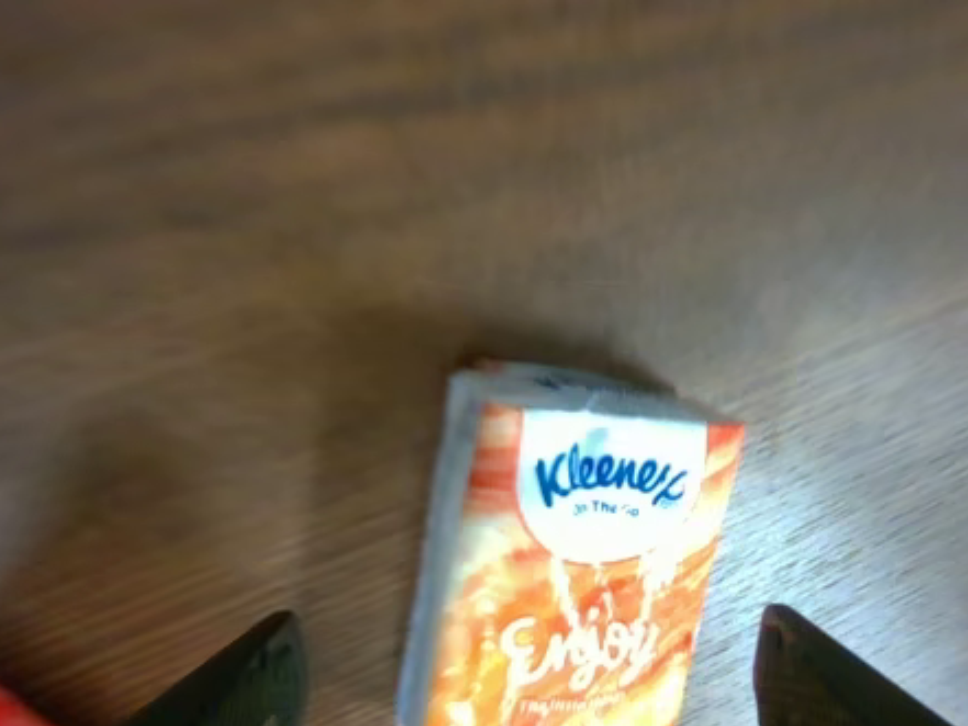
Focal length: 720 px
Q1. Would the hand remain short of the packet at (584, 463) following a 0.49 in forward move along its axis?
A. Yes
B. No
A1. A

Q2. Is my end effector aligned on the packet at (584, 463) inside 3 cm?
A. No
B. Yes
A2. B

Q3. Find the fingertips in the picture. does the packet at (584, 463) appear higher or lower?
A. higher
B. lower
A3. A

